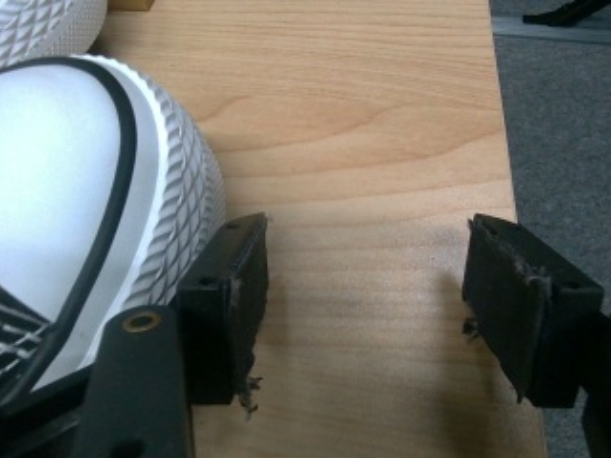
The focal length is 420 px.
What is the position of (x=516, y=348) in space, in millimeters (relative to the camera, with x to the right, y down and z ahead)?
(37, 21, 71)

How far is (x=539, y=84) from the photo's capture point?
3.285 feet

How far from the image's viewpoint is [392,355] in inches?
3.96

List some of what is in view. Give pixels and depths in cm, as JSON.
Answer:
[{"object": "white toe cap", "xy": [46, 191], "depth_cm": 7.5}]

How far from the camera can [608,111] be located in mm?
943

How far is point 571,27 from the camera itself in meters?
1.103

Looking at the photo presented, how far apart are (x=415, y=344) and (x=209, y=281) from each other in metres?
0.058

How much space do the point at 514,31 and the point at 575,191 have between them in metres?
0.543

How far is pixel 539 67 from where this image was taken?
3.388ft

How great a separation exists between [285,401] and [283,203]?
0.183ft

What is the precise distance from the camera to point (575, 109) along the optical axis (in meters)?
0.952

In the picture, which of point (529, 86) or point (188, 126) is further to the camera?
point (529, 86)

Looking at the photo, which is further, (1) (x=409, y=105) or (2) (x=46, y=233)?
(1) (x=409, y=105)

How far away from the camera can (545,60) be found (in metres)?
1.045

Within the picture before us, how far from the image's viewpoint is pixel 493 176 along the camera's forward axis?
0.124m

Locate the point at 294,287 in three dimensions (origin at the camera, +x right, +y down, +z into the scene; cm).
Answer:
(-0.3, 1.6, 11.1)

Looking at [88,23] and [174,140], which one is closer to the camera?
[174,140]
